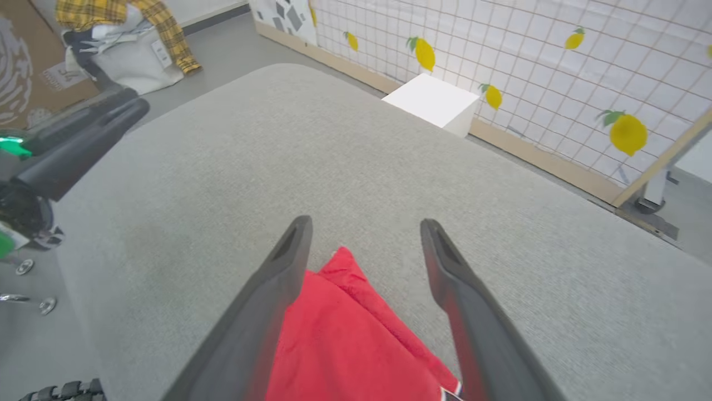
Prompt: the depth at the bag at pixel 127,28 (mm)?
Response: approx. 1264 millimetres

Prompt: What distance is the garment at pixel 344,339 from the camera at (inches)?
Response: approx. 8.4 inches

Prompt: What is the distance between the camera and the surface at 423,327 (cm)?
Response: approx. 24.1 centimetres

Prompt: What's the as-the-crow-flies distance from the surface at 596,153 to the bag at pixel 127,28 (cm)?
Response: approx. 195.0 centimetres

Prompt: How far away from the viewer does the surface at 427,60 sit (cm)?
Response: approx. 90.4 centimetres

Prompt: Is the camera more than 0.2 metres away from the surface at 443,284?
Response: nope

